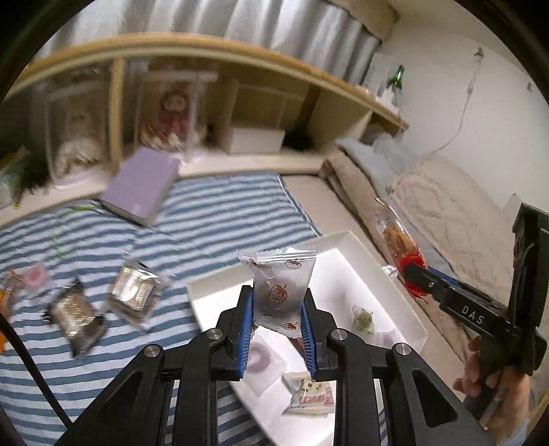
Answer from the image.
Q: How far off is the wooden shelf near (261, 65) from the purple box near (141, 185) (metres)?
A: 0.304
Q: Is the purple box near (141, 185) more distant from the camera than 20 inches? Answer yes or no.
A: No
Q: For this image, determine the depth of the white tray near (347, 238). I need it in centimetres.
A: 41.7
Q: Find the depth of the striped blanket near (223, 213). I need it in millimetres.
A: 387
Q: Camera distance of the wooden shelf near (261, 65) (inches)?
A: 12.6
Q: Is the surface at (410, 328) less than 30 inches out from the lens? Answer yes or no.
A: Yes
